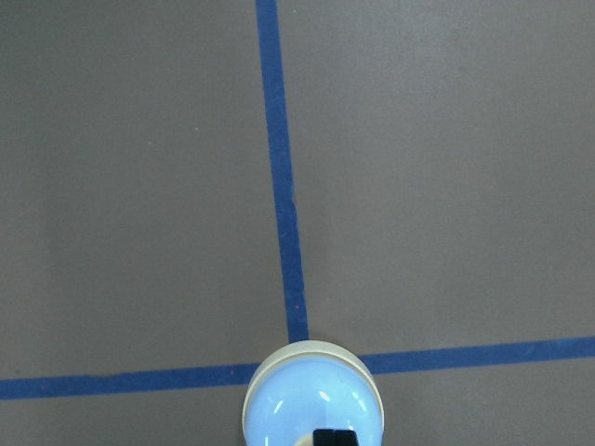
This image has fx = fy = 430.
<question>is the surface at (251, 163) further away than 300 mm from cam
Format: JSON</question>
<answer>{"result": false}</answer>
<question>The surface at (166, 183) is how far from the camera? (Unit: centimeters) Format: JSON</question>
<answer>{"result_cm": 20.7}</answer>
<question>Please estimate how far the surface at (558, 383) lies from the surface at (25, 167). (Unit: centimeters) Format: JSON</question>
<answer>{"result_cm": 27.8}</answer>
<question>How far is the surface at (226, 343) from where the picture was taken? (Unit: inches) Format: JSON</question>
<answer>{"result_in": 8.2}</answer>
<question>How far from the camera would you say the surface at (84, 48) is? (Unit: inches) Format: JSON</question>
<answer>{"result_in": 8.1}</answer>
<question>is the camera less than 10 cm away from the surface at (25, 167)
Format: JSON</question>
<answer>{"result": false}</answer>
